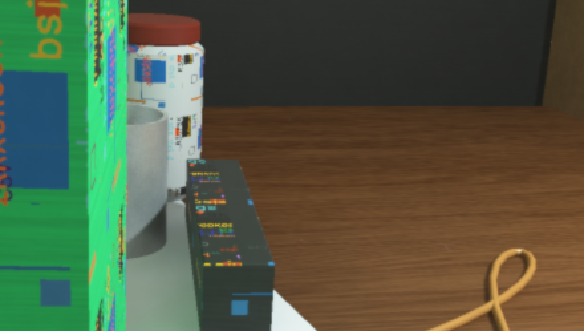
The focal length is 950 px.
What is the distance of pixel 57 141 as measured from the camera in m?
0.267

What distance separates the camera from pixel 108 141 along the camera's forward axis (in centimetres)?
33.9

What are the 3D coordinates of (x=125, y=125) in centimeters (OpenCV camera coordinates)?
(-7.7, -1.8, 43.6)

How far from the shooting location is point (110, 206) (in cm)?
35.8

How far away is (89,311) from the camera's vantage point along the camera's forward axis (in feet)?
0.928

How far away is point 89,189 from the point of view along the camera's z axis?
27.5 centimetres

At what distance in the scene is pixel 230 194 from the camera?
576mm

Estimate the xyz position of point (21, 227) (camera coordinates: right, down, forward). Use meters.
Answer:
(-0.078, 0.018, 0.273)

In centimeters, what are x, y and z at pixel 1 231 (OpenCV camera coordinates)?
(-8.3, 1.9, 27.2)

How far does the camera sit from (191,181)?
598mm

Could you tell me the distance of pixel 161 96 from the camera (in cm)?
66.2

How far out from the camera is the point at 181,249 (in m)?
0.600
